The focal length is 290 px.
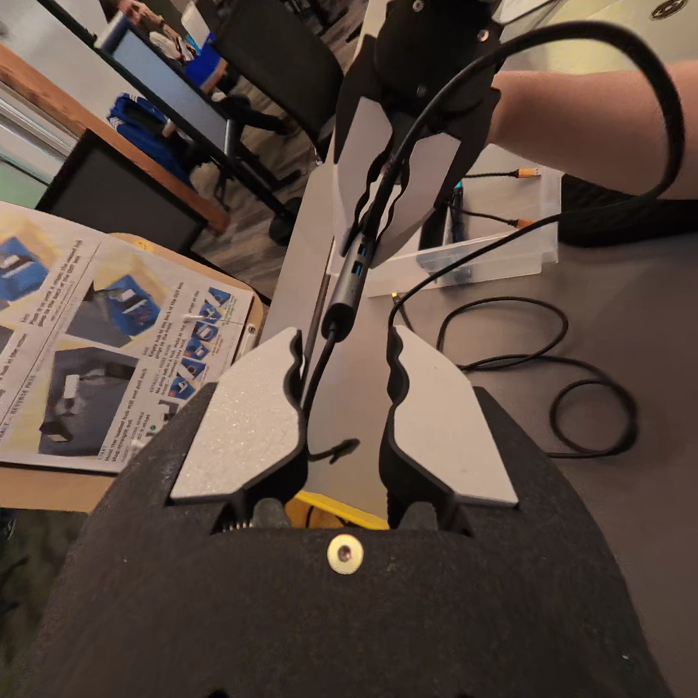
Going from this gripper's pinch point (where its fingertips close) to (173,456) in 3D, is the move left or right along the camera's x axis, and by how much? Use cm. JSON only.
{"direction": "left", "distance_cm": 4.0}

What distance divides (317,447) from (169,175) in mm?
3058

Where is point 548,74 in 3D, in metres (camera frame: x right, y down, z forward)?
(0.158, -0.218, 0.232)

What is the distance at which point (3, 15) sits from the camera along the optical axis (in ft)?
10.257

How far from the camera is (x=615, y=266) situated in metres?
0.330

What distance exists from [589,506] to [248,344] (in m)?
0.440

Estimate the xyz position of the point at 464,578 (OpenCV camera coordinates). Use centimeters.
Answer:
(1.8, 3.7, 4.7)

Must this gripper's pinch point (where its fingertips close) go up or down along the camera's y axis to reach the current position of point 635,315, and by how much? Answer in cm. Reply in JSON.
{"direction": "up", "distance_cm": 2.6}

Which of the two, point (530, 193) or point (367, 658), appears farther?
point (530, 193)

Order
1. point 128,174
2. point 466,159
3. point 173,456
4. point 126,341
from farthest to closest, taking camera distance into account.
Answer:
point 128,174 > point 126,341 > point 466,159 > point 173,456

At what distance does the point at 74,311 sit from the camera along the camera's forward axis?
0.356 metres

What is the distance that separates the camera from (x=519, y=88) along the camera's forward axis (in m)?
0.233

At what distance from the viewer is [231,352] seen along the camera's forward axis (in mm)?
440

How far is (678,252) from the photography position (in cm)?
30.2

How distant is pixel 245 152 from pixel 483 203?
8.122 ft

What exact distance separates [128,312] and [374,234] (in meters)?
0.364

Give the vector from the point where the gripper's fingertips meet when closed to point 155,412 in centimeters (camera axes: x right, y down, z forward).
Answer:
(-25.2, 9.2, 23.9)

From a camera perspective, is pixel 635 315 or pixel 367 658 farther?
pixel 635 315

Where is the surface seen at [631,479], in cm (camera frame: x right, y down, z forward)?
(25.4, 11.8, 26.3)

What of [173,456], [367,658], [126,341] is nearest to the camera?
[367,658]

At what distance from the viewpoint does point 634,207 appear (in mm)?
322

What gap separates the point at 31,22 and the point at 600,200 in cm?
599.1

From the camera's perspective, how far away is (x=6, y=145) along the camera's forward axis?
271.3 cm

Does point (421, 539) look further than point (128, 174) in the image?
No

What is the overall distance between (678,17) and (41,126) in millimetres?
5150

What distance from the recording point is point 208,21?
199.5 cm

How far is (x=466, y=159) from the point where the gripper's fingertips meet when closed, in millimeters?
139
